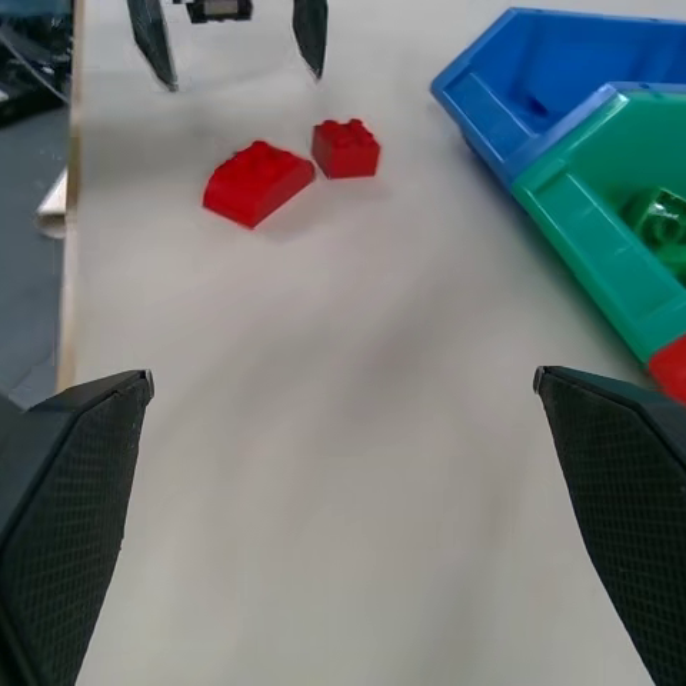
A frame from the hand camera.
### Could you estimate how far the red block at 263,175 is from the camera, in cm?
28.4 cm

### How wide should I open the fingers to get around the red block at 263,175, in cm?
3.6 cm

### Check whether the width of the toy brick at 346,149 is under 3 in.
yes

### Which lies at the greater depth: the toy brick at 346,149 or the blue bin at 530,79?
the blue bin

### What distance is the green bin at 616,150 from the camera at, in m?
0.276 m

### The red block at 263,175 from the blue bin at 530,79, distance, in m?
0.204 m

